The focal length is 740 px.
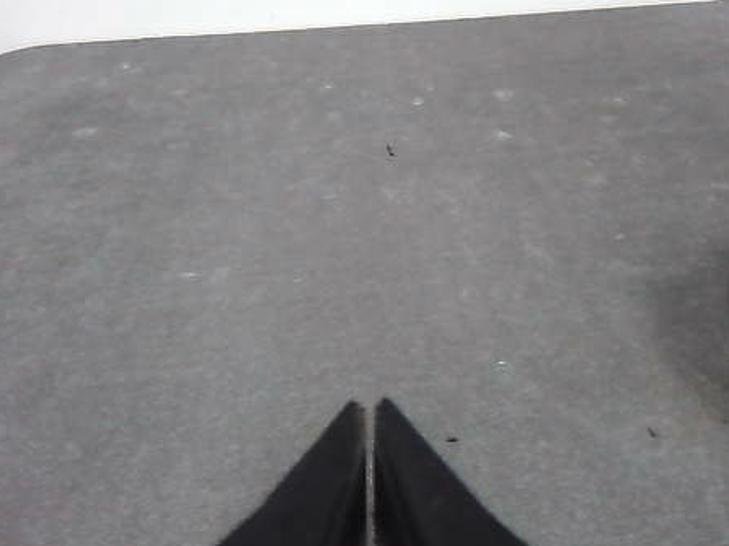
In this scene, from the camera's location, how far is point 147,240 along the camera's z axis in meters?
0.394

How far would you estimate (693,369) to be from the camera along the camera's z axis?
0.298m

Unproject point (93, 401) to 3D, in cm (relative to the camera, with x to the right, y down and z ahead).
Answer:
(-10.7, 5.1, 29.7)

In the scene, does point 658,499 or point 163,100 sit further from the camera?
point 163,100

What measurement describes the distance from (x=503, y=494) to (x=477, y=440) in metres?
0.025

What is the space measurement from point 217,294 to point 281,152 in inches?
6.04

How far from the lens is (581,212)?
0.400 m

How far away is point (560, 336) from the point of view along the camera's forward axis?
318mm

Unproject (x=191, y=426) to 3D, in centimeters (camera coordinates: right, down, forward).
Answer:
(-6.5, 5.8, 28.4)

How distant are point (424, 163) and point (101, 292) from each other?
20.6 centimetres

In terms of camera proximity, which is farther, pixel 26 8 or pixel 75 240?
pixel 26 8

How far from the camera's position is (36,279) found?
14.52 inches

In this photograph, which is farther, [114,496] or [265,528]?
[114,496]

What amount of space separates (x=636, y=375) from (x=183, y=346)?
0.188 meters

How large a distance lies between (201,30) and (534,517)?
57.3 cm

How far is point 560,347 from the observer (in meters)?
0.311

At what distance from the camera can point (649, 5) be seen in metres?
0.705

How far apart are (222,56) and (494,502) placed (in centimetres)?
49.9

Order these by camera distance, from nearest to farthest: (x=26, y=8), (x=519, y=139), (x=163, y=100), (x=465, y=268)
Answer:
(x=465, y=268) < (x=519, y=139) < (x=163, y=100) < (x=26, y=8)

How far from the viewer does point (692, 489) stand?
0.250m

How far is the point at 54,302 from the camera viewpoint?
35.3 cm

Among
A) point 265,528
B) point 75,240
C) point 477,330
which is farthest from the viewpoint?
point 75,240

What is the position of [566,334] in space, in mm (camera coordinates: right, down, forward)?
(86, 26, 317)
